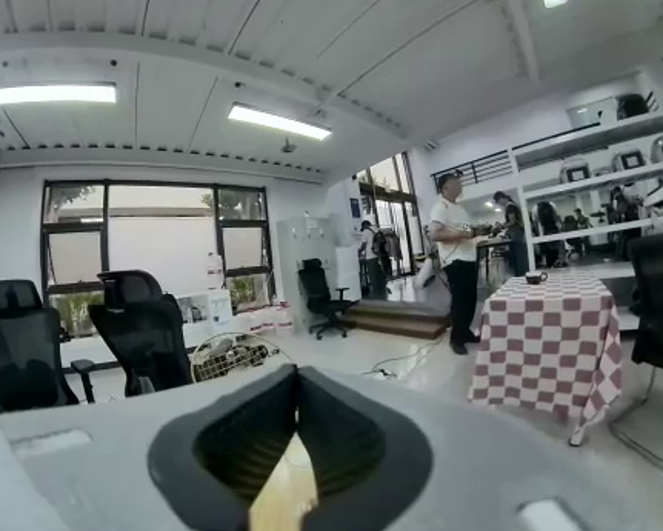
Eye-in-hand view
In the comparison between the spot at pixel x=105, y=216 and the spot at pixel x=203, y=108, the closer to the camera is the spot at pixel x=203, y=108.
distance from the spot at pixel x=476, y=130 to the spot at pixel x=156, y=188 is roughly 9.03 m
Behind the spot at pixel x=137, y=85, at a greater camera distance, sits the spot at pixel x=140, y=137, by 0.81 m.
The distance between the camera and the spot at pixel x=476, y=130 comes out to 6.57 m.
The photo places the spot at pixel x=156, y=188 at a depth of 3.04 m.
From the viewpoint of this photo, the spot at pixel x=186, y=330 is 3.04 m away.
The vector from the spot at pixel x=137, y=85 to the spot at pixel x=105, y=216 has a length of 2.11 m.
